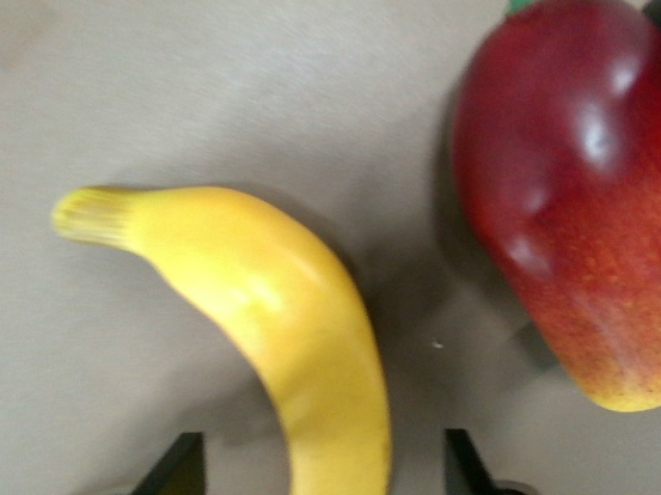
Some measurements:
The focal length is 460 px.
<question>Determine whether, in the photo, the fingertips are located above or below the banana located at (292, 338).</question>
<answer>below</answer>
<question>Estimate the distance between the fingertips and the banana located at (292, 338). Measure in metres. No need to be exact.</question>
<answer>~0.06m</answer>
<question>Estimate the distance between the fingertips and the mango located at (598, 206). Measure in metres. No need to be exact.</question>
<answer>~0.12m</answer>
